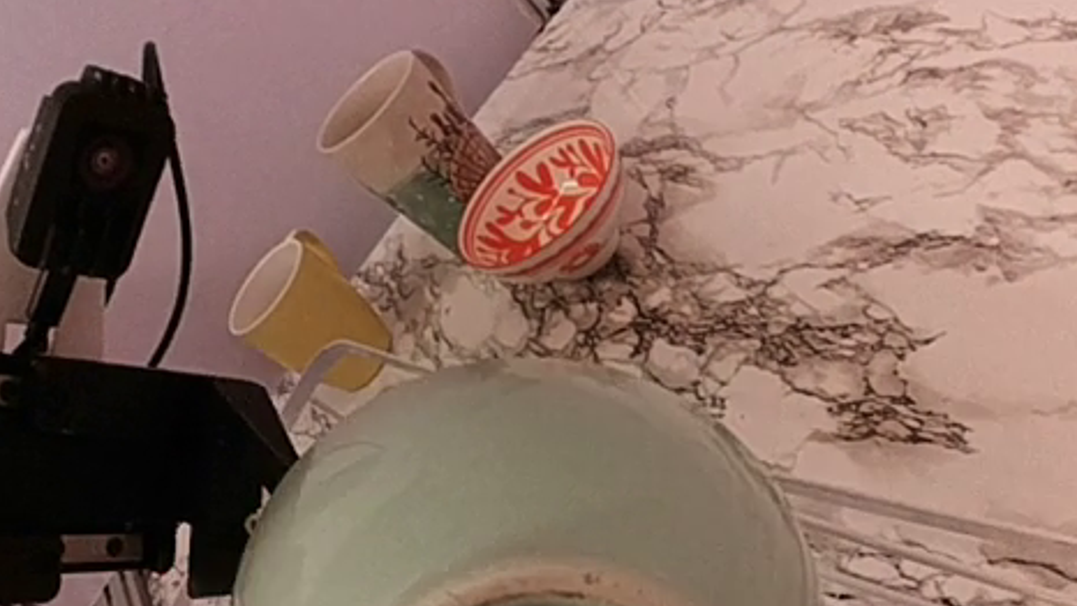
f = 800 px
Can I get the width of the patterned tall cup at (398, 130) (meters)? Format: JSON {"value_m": 0.081}
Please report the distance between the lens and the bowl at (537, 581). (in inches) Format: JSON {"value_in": 3.6}
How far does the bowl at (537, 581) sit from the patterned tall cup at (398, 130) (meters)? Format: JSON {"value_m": 0.445}
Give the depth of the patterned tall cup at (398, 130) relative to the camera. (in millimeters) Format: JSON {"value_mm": 497}
